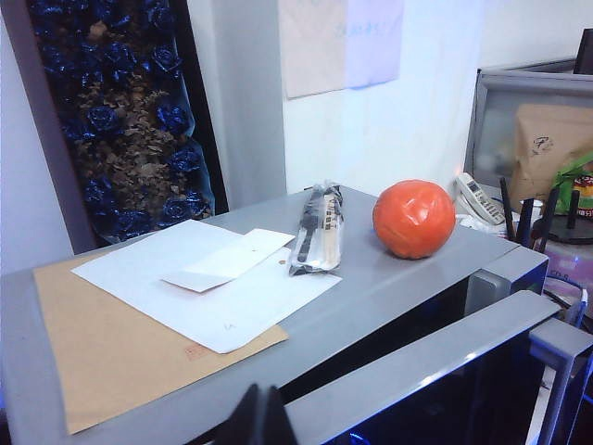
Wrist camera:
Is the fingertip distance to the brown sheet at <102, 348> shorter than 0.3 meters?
yes
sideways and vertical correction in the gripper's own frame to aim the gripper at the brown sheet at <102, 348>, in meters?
To line the gripper up with the brown sheet at <102, 348> in its own frame, it should move 0.134 meters left and 0.141 meters down.
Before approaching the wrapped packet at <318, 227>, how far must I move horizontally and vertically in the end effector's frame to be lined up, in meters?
In the tool frame, pointing the fingers straight at the wrapped packet at <318, 227> calls for a shift of 0.021 meters right and 0.145 meters down.
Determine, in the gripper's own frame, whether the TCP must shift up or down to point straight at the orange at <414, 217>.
For pointing at the orange at <414, 217>, the required vertical shift in the tool frame is down.
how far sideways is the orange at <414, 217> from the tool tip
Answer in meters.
The sideways correction needed to align the end effector with the orange at <414, 217> is 0.104 meters right.
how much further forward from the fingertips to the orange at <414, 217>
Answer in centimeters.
Depth-wise, along the approach, the orange at <414, 217> lies in front of the fingers by 26.5 centimeters.
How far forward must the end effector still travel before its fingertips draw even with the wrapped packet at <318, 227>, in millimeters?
The remaining forward travel before the fingers are even with the wrapped packet at <318, 227> is 332 millimeters.
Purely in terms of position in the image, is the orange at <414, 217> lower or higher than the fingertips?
In the image, the orange at <414, 217> appears higher than the fingertips.
